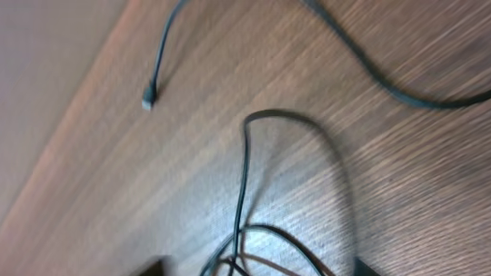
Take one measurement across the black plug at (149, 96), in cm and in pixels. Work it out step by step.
Real size ≈ 2.5 cm
Endpoints: (146, 110), (153, 82)
Size in the image = √((153 − 146)² + (110 − 82)²) = 29 px
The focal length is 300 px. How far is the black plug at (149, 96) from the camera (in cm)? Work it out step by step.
Depth = focal length × real size ÷ size in the image = 300 × 2.5 ÷ 29 = 25.9 cm
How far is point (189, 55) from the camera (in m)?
0.234
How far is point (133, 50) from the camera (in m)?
0.274
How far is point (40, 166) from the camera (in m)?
0.395
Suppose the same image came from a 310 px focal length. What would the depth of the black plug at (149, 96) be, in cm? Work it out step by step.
Depth = focal length × real size ÷ size in the image = 310 × 2.5 ÷ 29 = 26.7 cm
